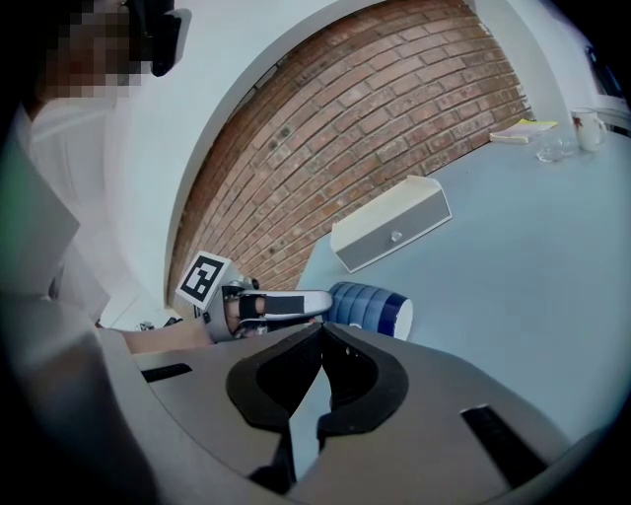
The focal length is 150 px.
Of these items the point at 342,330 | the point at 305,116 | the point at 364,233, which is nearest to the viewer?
the point at 342,330

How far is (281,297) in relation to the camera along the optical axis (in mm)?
154

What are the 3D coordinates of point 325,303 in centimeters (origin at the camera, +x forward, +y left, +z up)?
(16.6, -0.4, -6.0)

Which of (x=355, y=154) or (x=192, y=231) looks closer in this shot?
(x=355, y=154)

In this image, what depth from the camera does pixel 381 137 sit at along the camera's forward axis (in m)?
0.422

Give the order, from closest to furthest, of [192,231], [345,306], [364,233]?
[345,306], [364,233], [192,231]

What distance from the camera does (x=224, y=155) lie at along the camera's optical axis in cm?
54.7

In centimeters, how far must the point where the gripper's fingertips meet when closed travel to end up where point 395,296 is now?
8.9

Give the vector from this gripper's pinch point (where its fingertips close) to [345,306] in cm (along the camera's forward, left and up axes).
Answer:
(5.4, -3.3, -0.9)

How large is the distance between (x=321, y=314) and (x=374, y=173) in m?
0.525

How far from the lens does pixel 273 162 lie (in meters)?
0.540

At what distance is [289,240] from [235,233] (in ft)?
1.133

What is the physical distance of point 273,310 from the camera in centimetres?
14.6

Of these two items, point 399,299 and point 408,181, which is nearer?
point 399,299

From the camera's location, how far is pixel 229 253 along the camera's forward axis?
890 millimetres

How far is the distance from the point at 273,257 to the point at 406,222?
72.2 centimetres

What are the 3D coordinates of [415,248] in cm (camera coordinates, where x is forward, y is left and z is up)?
(25.3, -17.4, 0.5)

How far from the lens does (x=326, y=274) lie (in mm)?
398

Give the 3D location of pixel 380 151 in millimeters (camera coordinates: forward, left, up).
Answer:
(449, -203, 352)

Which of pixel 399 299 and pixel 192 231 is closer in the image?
pixel 399 299

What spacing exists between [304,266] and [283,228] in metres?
0.241

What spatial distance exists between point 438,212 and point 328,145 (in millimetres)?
439

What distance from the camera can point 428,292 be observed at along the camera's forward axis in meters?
0.176

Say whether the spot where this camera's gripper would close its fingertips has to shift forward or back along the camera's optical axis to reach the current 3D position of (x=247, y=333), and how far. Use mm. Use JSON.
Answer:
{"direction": "forward", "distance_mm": 45}

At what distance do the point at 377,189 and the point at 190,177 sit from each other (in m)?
0.875

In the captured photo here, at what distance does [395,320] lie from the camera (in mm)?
124

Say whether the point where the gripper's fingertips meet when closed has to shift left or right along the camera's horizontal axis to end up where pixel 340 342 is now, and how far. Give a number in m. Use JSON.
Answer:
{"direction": "right", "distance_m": 0.017}
